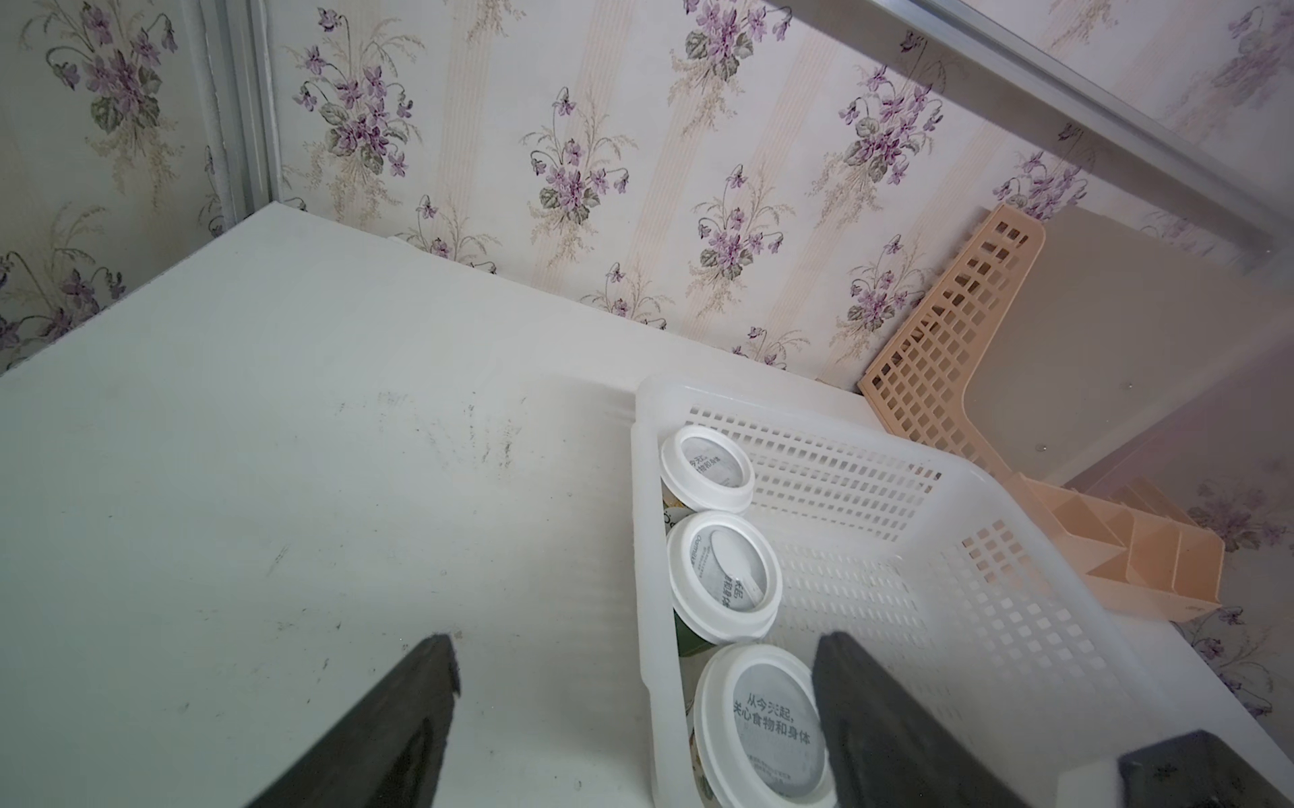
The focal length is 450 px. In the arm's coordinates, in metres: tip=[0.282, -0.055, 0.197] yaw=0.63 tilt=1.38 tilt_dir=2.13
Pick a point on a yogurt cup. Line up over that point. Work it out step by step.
Yogurt cup: at (757, 738)
Where the gripper would land: below the picture
Error right in the picture ≈ 0.103 m
Error up in the picture ≈ 0.030 m
Picture right, in the arm's axes = (cos(yaw), sin(yaw)) = (cos(0.63), sin(0.63)) = (0.808, 0.589)
Picture up, in the arm's axes = (-sin(yaw), cos(yaw)) = (-0.589, 0.808)
Move = error right * picture right + error up * picture up = 0.103 * (0.808, 0.589) + 0.030 * (-0.589, 0.808) = (0.066, 0.085) m
New position = tip + move = (0.282, -0.055) + (0.066, 0.085) = (0.348, 0.030) m
Length of the move = sqrt(0.066^2 + 0.085^2) = 0.108 m
Already lined up (within 0.02 m)? 0.108 >= 0.02, so no
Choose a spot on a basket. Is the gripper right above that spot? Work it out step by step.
Basket: at (918, 562)
Where the gripper would land: below the picture
Error right in the picture ≈ 0.340 m
Error up in the picture ≈ 0.198 m
Picture right, in the arm's axes = (cos(yaw), sin(yaw)) = (cos(0.63), sin(0.63)) = (0.808, 0.589)
Picture up, in the arm's axes = (-sin(yaw), cos(yaw)) = (-0.589, 0.808)
Move = error right * picture right + error up * picture up = 0.340 * (0.808, 0.589) + 0.198 * (-0.589, 0.808) = (0.158, 0.360) m
New position = tip + move = (0.282, -0.055) + (0.158, 0.360) = (0.440, 0.305) m
Length of the move = sqrt(0.158^2 + 0.360^2) = 0.393 m
Lined up (within 0.02 m)? 0.393 >= 0.02, so no
